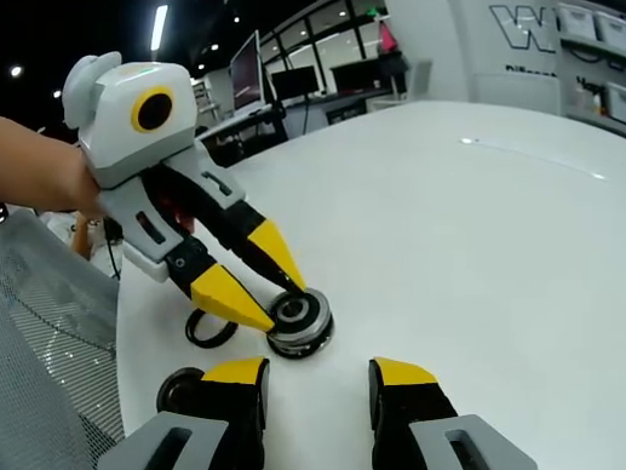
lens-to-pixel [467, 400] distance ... 9 centimetres
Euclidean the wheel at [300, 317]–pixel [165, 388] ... 9 centimetres
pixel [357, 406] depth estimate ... 11 centimetres
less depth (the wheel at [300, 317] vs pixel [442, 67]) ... the wheel at [300, 317]
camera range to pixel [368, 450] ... 8 centimetres
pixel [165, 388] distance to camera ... 11 centimetres
